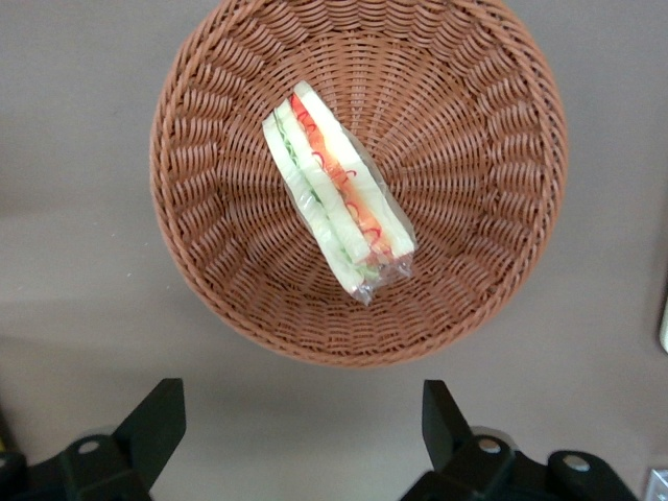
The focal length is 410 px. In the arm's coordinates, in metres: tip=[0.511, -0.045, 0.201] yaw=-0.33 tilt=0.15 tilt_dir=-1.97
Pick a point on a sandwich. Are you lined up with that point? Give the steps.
Sandwich: pixel (339, 204)
Where the gripper would land: (323, 248)
Error right in the image ≈ 0.014 m
Error up in the image ≈ 0.055 m
Image right, in the arm's axes = (cos(yaw), sin(yaw)) = (cos(-0.33), sin(-0.33)) = (0.946, -0.324)
Image up, in the arm's axes = (-sin(yaw), cos(yaw)) = (0.324, 0.946)
Move = error right · image right + error up · image up = 0.014 · (0.946, -0.324) + 0.055 · (0.324, 0.946) = (0.031, 0.047) m
New position = tip + move = (0.511, -0.045) + (0.031, 0.047) = (0.542, 0.002) m
Length of the move = √(0.031² + 0.047²) = 0.056 m
Lined up (within 0.02 m)? 0.056 ≥ 0.02, so no
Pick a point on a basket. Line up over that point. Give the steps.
Basket: pixel (480, 157)
Where the gripper would land: (323, 248)
Error right in the image ≈ 0.125 m
Error up in the image ≈ 0.074 m
Image right, in the arm's axes = (cos(yaw), sin(yaw)) = (cos(-0.33), sin(-0.33)) = (0.946, -0.324)
Image up, in the arm's axes = (-sin(yaw), cos(yaw)) = (0.324, 0.946)
Move = error right · image right + error up · image up = 0.125 · (0.946, -0.324) + 0.074 · (0.324, 0.946) = (0.142, 0.030) m
New position = tip + move = (0.511, -0.045) + (0.142, 0.030) = (0.653, -0.015) m
Length of the move = √(0.142² + 0.030²) = 0.145 m
Lined up already (within 0.02 m)? 0.145 ≥ 0.02, so no
